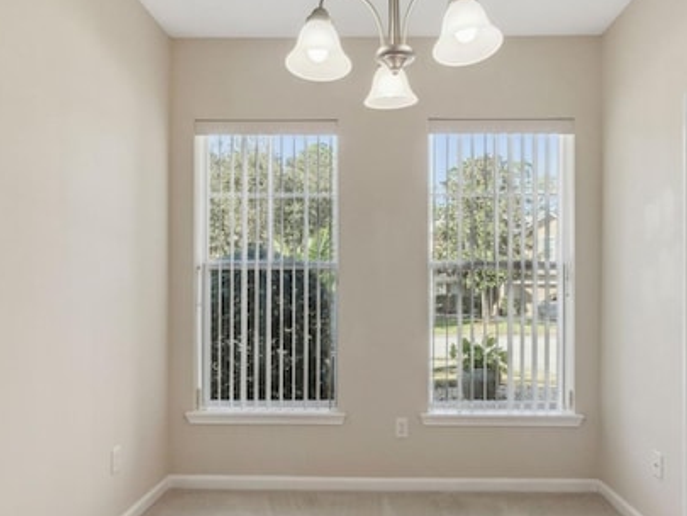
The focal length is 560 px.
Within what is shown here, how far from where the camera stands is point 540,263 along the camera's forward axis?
3410mm

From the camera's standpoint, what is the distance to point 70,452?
235 cm

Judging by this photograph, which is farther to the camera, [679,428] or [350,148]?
[350,148]

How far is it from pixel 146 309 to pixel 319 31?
2.05 metres

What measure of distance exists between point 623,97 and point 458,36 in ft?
6.38

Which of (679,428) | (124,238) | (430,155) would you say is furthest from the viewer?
(430,155)

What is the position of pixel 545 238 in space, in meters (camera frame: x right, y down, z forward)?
(1.26, -0.12, 3.42)

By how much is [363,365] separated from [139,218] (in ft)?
5.05

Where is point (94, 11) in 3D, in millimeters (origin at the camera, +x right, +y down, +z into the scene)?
(-1133, -1120, 2689)

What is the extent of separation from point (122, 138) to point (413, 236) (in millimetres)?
1686

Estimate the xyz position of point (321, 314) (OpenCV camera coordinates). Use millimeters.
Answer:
(-133, 362, 3481)

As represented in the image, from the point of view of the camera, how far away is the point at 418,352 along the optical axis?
133 inches

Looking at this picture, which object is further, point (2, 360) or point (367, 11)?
point (367, 11)

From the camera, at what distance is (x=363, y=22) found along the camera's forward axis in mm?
3332

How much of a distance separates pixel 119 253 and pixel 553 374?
2.59 meters

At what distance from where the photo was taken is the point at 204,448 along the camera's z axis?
3422 millimetres

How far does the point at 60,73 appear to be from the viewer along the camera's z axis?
94.3 inches

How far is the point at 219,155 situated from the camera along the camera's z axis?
360 cm

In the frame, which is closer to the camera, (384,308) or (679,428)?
(679,428)

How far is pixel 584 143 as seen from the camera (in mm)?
3381

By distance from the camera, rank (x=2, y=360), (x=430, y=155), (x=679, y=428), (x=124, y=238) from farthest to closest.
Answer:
(x=430, y=155) > (x=124, y=238) > (x=679, y=428) > (x=2, y=360)

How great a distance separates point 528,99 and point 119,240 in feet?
8.15

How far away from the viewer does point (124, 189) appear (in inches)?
116
